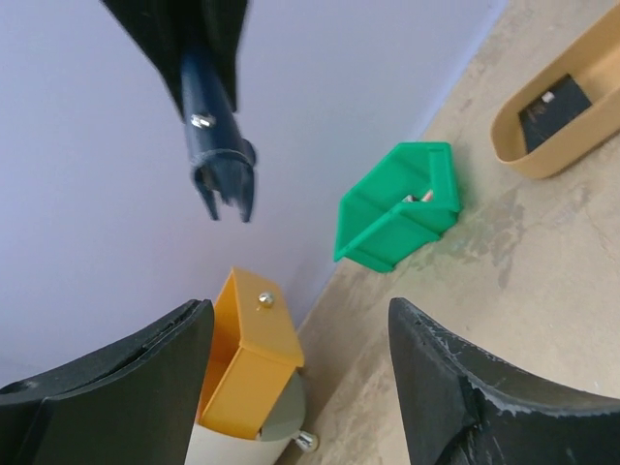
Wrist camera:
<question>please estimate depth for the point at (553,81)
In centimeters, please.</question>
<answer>The point at (553,81) appears at a camera distance of 41.9 cm.</answer>
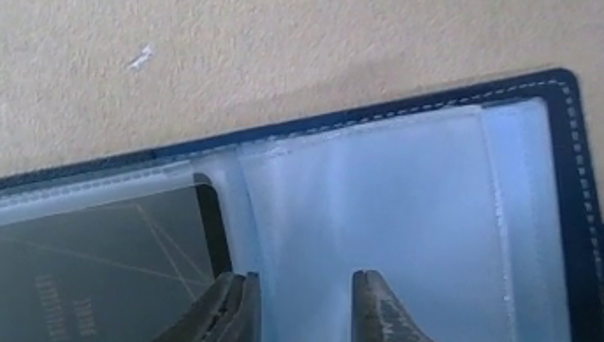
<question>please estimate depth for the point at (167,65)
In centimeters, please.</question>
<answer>The point at (167,65) appears at a camera distance of 17.0 cm.</answer>
